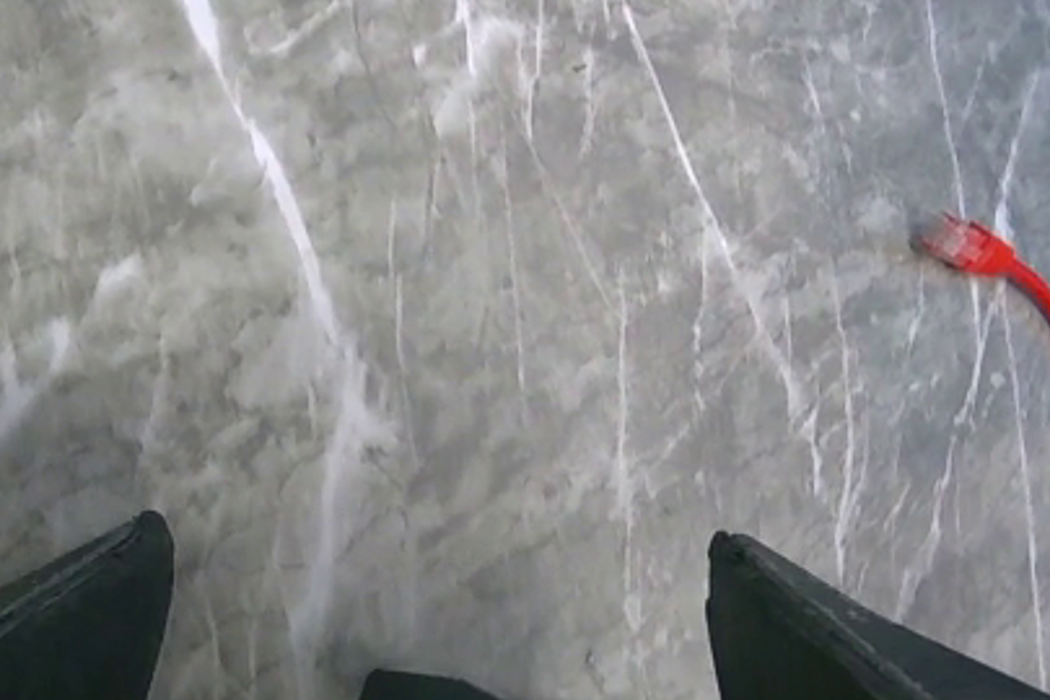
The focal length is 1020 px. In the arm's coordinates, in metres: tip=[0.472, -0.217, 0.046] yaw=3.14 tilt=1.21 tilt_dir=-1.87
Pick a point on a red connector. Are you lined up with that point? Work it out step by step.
Red connector: at (957, 242)
Going straight down, the gripper lands at: (334, 563)
Offset right in the picture ≈ 0.192 m
Offset up in the picture ≈ 0.104 m
Picture right, in the arm's axes = (cos(yaw), sin(yaw)) = (cos(3.14), sin(3.14)) = (-1.000, 0.002)
Picture up, in the arm's axes = (-sin(yaw), cos(yaw)) = (-0.002, -1.000)
Move = offset right × picture right + offset up × picture up = 0.192 × (-1.000, 0.002) + 0.104 × (-0.002, -1.000) = (-0.192, -0.104) m
Target = tip + move = (0.472, -0.217) + (-0.192, -0.104) = (0.280, -0.321) m
Length of the move = √((-0.192)² + (-0.104)²) = 0.218 m
Lined up (within 0.02 m)? 0.218 ≥ 0.02, so no
